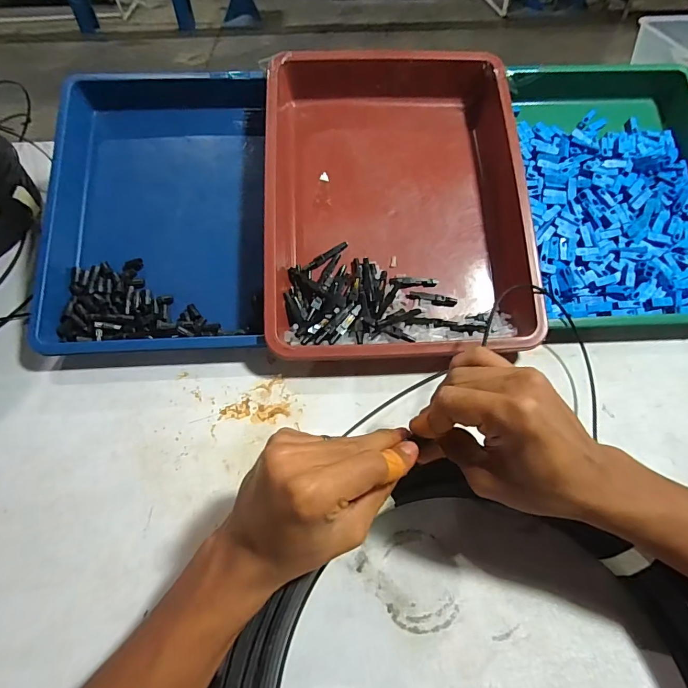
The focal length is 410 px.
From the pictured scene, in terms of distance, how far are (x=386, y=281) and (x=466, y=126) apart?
0.753 ft

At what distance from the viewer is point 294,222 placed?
0.452 metres

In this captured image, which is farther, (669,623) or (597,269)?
(597,269)

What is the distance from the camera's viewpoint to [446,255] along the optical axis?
1.478 ft

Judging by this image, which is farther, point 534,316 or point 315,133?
point 315,133

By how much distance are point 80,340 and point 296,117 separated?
1.120ft

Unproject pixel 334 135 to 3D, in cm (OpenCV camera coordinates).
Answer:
(-1.1, -24.5, 47.9)

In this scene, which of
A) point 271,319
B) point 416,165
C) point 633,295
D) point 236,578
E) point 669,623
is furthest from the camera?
point 416,165

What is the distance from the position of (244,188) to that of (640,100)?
1.658 feet

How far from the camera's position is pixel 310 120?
481 mm

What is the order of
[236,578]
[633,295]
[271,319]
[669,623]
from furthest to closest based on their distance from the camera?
[633,295]
[271,319]
[669,623]
[236,578]

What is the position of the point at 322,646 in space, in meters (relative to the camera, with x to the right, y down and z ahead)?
(-0.014, 0.199, 0.271)

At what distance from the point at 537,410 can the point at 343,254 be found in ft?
0.939

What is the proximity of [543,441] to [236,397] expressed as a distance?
0.881 ft

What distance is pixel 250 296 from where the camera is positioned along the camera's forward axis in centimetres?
43.3

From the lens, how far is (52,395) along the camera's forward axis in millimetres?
393

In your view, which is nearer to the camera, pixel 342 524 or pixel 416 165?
pixel 342 524

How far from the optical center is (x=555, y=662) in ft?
0.869

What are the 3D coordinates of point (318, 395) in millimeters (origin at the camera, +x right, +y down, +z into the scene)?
(-24, 49, 391)

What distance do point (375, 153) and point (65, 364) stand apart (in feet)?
1.324

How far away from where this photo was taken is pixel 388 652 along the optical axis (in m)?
0.269

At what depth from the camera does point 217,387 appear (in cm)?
39.5

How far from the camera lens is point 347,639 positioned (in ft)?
0.898
